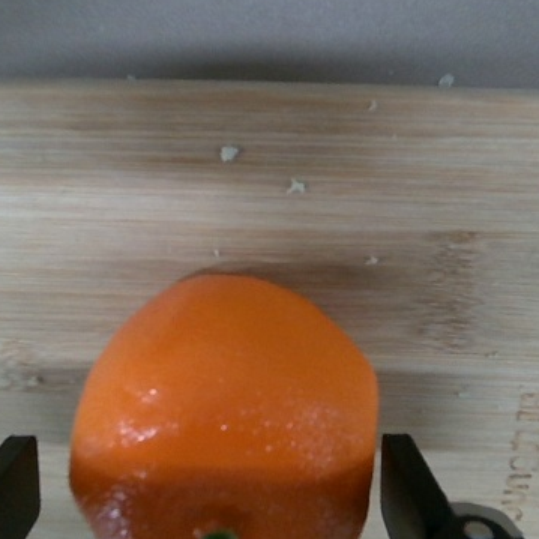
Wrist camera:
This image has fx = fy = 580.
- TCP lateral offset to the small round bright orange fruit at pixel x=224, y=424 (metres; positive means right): +0.006
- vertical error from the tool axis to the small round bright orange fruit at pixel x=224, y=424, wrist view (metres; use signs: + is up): +0.027
